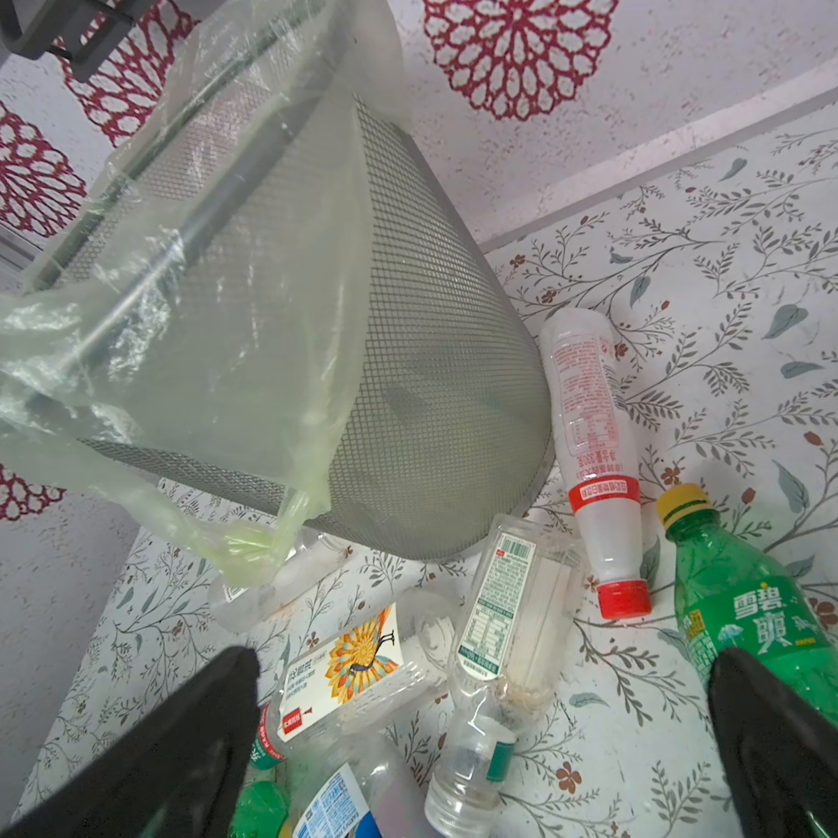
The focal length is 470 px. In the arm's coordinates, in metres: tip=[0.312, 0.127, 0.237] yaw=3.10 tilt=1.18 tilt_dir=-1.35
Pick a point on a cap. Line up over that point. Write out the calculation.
Cap: pixel (624, 598)
Where the gripper would land: (706, 737)
Error right in the image ≈ -0.023 m
Error up in the image ≈ 0.063 m
Image right, in the arm's axes = (cos(yaw), sin(yaw)) = (cos(3.10), sin(3.10)) = (-0.999, 0.042)
Image up, in the arm's axes = (-sin(yaw), cos(yaw)) = (-0.042, -0.999)
Move = error right × image right + error up × image up = -0.023 × (-0.999, 0.042) + 0.063 × (-0.042, -0.999) = (0.020, -0.064) m
Target = tip + move = (0.312, 0.127) + (0.020, -0.064) = (0.332, 0.063) m
Length of the move = √(0.020² + (-0.064)²) = 0.067 m
Lined up already (within 0.02 m)? 0.067 ≥ 0.02, so no
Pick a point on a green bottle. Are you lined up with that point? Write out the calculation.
Green bottle: pixel (740, 603)
Where the gripper would land: (706, 737)
Error right in the image ≈ 0.039 m
Error up in the image ≈ 0.045 m
Image right, in the arm's axes = (cos(yaw), sin(yaw)) = (cos(3.10), sin(3.10)) = (-0.999, 0.042)
Image up, in the arm's axes = (-sin(yaw), cos(yaw)) = (-0.042, -0.999)
Move = error right × image right + error up × image up = 0.039 × (-0.999, 0.042) + 0.045 × (-0.042, -0.999) = (-0.041, -0.043) m
Target = tip + move = (0.312, 0.127) + (-0.041, -0.043) = (0.271, 0.084) m
Length of the move = √((-0.041)² + (-0.043)²) = 0.059 m
Lined up (within 0.02 m)? 0.059 ≥ 0.02, so no
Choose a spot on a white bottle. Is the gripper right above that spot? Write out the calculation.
White bottle: pixel (591, 423)
Where the gripper would land: (706, 737)
Error right in the image ≈ -0.017 m
Error up in the image ≈ 0.160 m
Image right, in the arm's axes = (cos(yaw), sin(yaw)) = (cos(3.10), sin(3.10)) = (-0.999, 0.042)
Image up, in the arm's axes = (-sin(yaw), cos(yaw)) = (-0.042, -0.999)
Move = error right × image right + error up × image up = -0.017 × (-0.999, 0.042) + 0.160 × (-0.042, -0.999) = (0.010, -0.161) m
Target = tip + move = (0.312, 0.127) + (0.010, -0.161) = (0.322, -0.034) m
Length of the move = √(0.010² + (-0.161)²) = 0.161 m
Lined up (within 0.02 m)? 0.161 ≥ 0.02, so no
